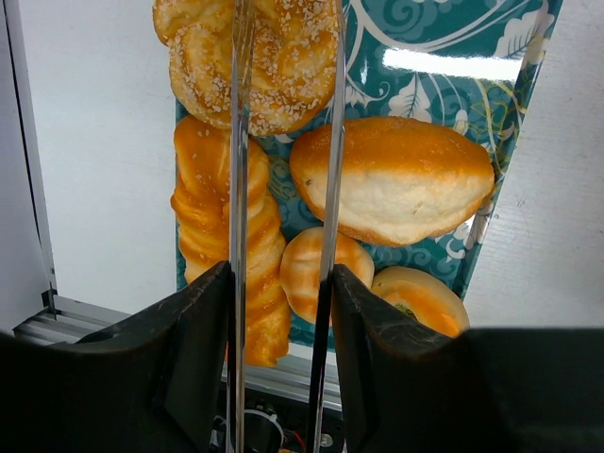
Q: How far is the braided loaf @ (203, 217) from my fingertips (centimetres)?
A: 17.9 centimeters
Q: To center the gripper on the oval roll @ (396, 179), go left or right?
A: right
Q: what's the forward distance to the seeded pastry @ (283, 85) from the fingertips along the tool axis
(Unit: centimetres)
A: 12.4 centimeters
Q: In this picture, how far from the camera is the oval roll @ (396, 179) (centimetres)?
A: 24.2 centimeters
